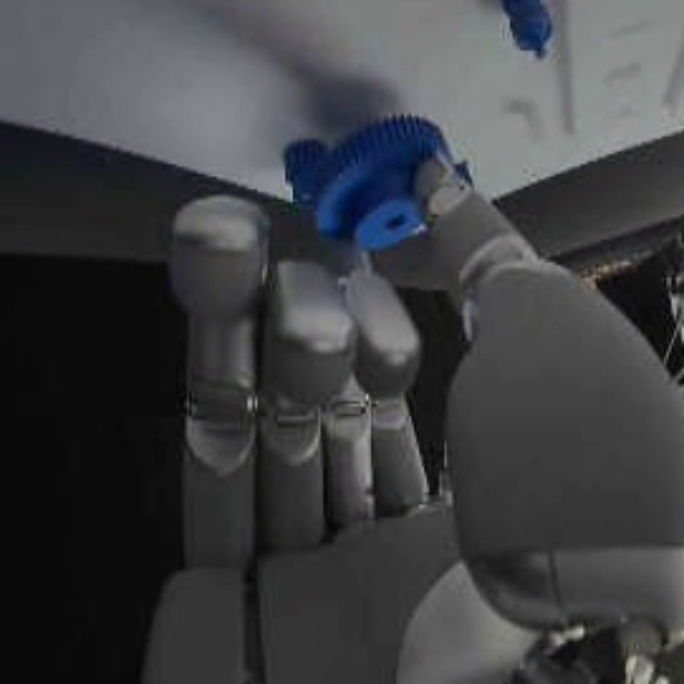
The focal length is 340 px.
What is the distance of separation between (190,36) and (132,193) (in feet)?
0.336

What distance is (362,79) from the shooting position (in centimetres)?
11.5

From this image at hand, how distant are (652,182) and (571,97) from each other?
26.2 centimetres

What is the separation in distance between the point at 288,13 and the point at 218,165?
0.078 m

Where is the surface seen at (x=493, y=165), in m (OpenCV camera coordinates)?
(0.094, -0.092, 0.191)

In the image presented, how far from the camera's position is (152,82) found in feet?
0.317

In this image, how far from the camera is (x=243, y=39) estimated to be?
90 millimetres

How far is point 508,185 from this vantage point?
0.222 metres

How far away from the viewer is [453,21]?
9.0cm

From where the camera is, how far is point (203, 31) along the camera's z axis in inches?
3.31

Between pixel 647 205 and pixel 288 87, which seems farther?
pixel 647 205

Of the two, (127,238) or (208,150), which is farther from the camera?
(127,238)

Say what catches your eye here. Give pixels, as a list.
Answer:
- gear (374,185)

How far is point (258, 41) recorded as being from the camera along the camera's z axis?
0.302 ft

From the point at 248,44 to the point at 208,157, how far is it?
0.059 m

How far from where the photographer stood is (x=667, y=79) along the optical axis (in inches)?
3.69

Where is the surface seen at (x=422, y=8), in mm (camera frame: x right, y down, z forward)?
(21, -85, 85)

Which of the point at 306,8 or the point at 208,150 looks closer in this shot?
the point at 306,8
